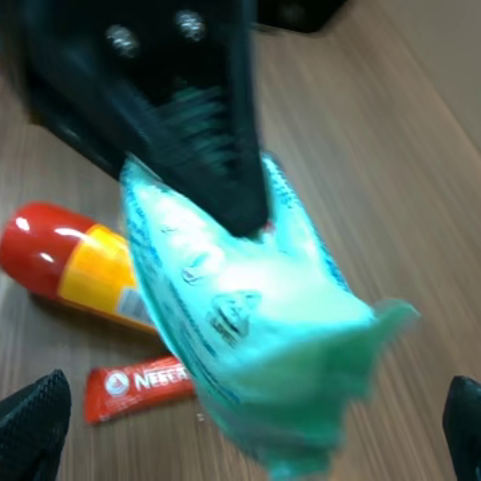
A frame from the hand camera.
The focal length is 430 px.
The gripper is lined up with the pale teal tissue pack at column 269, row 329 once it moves 0.2 cm right and 2.3 cm up.
